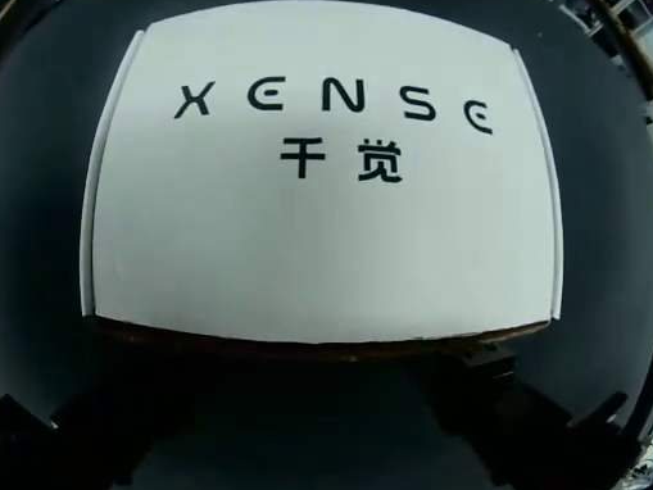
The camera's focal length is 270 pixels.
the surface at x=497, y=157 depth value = 9.2 centimetres
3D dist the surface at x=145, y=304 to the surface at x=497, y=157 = 15.0 centimetres
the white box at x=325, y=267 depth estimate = 8.7 centimetres
